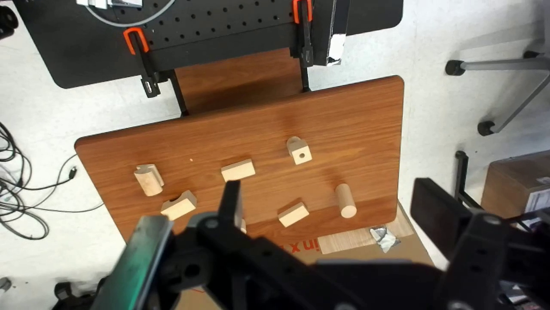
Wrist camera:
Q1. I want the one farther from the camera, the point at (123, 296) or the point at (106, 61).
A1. The point at (106, 61)

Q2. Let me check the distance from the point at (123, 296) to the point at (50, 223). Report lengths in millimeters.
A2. 1857 mm

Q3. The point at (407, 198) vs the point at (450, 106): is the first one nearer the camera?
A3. No

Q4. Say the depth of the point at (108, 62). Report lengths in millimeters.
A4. 523 mm

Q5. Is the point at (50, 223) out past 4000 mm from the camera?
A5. No

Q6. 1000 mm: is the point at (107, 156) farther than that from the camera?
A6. No

